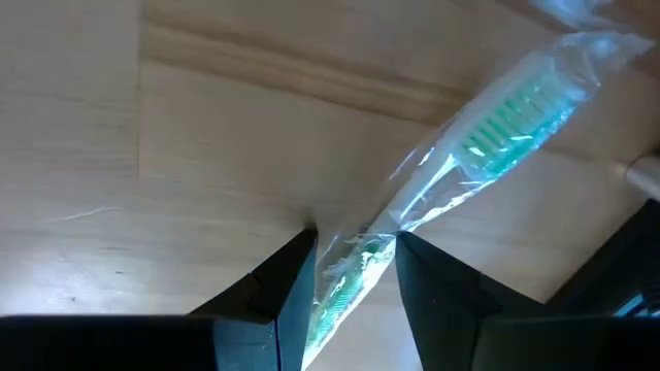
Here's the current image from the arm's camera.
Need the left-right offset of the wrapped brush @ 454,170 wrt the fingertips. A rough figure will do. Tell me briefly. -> Estimate: 2 cm to the right.
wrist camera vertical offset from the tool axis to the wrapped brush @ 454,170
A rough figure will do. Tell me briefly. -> Roughly 3 cm up.
